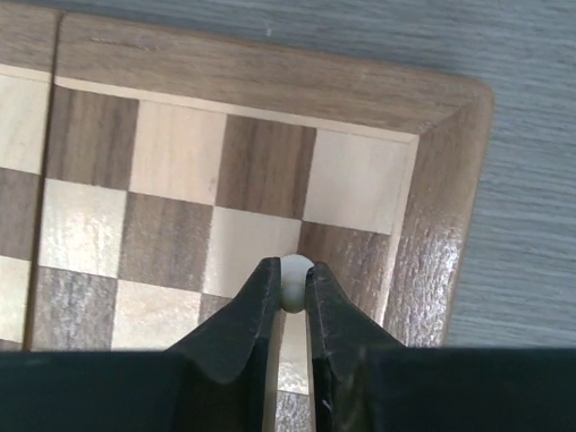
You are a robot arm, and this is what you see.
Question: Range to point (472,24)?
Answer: 17.5 cm.

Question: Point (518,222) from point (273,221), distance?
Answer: 9.4 cm.

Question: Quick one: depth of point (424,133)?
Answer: 15.7 cm.

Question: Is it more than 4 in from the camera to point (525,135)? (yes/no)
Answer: Yes.

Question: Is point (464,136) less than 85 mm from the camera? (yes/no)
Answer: No.

